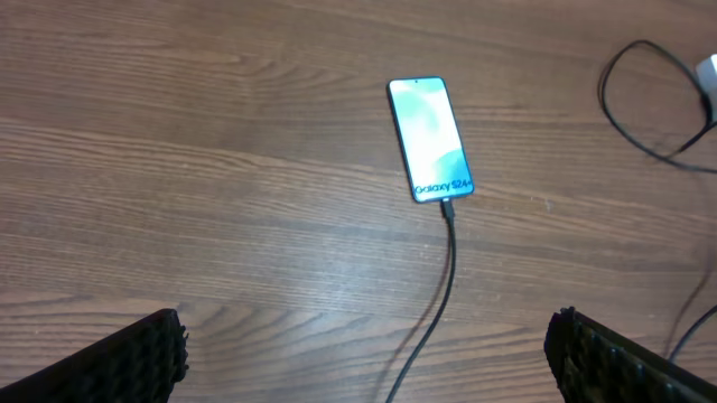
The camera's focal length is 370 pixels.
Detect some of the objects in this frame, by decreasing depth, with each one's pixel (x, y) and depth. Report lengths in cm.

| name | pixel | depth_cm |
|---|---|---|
| smartphone | [435, 158] | 42.5 |
| black cable | [447, 209] | 41.3 |

